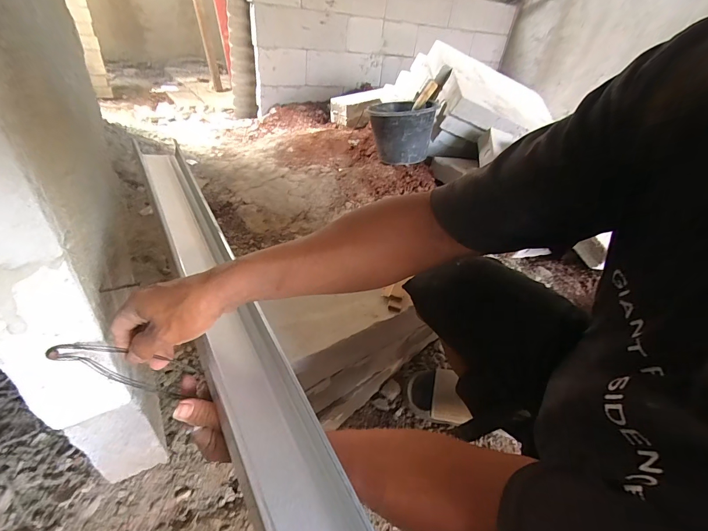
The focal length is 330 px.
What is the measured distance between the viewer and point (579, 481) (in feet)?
0.77

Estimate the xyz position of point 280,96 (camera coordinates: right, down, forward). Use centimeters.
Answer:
(-45.8, -104.9, 205.2)

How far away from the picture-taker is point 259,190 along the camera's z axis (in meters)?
1.28

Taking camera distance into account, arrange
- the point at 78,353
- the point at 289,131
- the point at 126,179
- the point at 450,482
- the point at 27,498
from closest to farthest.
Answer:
the point at 450,482 → the point at 78,353 → the point at 27,498 → the point at 126,179 → the point at 289,131

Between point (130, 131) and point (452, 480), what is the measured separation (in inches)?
81.74

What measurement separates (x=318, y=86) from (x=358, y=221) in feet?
7.08

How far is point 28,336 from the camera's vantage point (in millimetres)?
283

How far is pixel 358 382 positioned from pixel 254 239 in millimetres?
636

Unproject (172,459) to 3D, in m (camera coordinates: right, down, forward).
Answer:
(-0.275, 0.295, 0.501)

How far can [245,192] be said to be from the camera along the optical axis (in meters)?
1.27

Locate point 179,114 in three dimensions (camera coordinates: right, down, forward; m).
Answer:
(-1.206, -1.041, 2.280)

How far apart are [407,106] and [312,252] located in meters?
1.23

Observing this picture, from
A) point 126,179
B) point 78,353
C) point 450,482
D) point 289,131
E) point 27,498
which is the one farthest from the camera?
point 289,131

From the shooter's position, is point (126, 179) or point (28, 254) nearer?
point (28, 254)

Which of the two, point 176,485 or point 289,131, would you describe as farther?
point 289,131

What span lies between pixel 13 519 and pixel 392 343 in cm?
57.6

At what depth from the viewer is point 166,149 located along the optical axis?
163.8 cm

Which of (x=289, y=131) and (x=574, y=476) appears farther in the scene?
(x=289, y=131)

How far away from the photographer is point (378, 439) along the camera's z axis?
322mm

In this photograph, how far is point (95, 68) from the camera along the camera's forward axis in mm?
2035

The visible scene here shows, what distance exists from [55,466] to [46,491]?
3.0 centimetres

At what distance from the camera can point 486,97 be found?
120.5cm

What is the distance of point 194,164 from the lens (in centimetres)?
152.5
